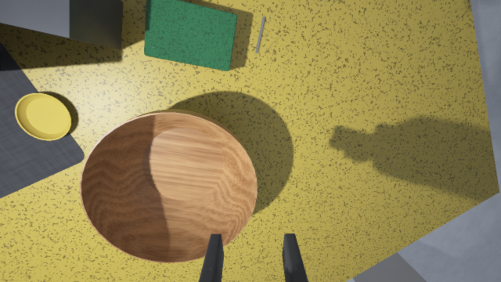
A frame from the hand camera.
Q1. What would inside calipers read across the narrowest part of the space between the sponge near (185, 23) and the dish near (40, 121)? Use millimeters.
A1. 113 millimeters

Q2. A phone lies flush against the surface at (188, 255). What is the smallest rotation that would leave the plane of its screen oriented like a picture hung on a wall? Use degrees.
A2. 1 deg

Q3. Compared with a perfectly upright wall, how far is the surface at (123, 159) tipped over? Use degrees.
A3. 38 deg

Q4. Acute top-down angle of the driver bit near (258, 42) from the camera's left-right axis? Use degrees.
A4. 78 deg

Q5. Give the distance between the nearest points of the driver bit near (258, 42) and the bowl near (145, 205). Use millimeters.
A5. 101 millimeters

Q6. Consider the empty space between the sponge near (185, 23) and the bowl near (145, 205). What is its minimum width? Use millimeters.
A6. 51 millimeters

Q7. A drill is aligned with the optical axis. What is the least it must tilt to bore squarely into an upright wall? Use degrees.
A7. 70 deg

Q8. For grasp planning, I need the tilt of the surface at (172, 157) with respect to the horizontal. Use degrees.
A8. 0 deg

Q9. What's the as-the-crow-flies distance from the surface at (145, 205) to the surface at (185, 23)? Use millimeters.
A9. 226 millimeters

